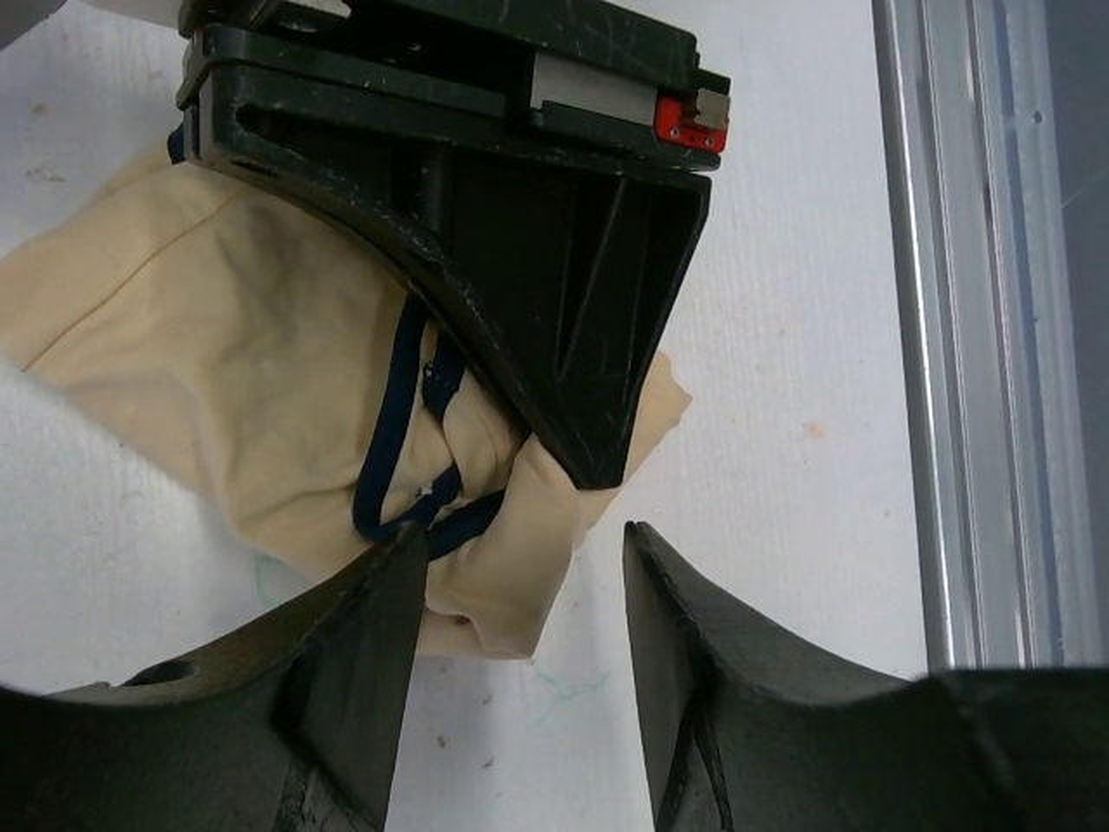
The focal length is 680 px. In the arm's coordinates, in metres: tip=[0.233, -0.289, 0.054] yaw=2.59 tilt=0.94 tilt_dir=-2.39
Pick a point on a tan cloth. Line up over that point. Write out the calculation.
Tan cloth: at (201, 316)
Where the gripper would land: (505, 524)
Error right in the picture ≈ -0.069 m
Error up in the picture ≈ 0.048 m
Picture right, in the arm's axes = (cos(yaw), sin(yaw)) = (cos(2.59), sin(2.59)) = (-0.852, 0.524)
Picture up, in the arm's axes = (-sin(yaw), cos(yaw)) = (-0.524, -0.852)
Move = error right × picture right + error up × picture up = -0.069 × (-0.852, 0.524) + 0.048 × (-0.524, -0.852) = (0.034, -0.077) m
Target = tip + move = (0.233, -0.289) + (0.034, -0.077) = (0.267, -0.366) m
Distance to move = √(0.034² + (-0.077)²) = 0.084 m
Lined up to begin with (within 0.02 m)? 0.084 ≥ 0.02, so no
